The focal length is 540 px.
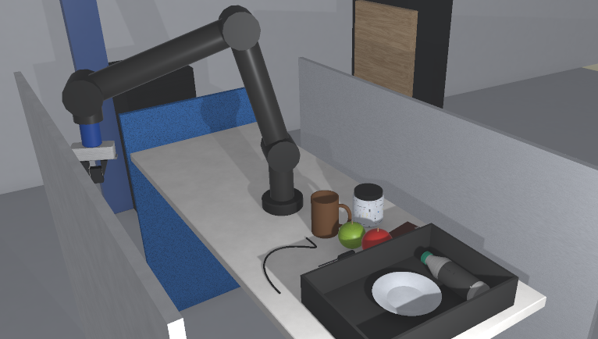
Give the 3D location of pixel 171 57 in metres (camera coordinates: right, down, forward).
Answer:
(-0.305, -0.268, 1.303)

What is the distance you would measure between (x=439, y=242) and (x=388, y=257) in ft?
0.448

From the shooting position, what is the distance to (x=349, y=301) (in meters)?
1.202

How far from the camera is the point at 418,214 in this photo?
1.839 m

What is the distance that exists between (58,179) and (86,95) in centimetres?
22.5

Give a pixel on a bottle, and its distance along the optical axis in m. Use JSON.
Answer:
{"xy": [454, 276], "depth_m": 1.194}

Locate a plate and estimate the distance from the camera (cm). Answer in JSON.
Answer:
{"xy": [407, 294], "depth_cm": 121.1}

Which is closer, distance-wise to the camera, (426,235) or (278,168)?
(426,235)

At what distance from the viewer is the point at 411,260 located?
133.0 centimetres

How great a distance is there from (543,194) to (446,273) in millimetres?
386

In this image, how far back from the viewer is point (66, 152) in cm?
111.6

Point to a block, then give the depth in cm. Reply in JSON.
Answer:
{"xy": [96, 174], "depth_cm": 140.3}

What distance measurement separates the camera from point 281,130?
57.35 inches

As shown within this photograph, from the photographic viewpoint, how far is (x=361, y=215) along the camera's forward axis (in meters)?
1.455

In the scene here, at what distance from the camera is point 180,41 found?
130.5cm

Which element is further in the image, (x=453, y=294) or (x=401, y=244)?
(x=401, y=244)

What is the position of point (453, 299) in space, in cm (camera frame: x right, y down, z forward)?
(33.9, 28.6, 119.6)

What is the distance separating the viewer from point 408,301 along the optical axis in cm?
119.0

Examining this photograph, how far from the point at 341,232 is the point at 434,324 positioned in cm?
38.3

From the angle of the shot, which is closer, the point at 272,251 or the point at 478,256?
the point at 478,256
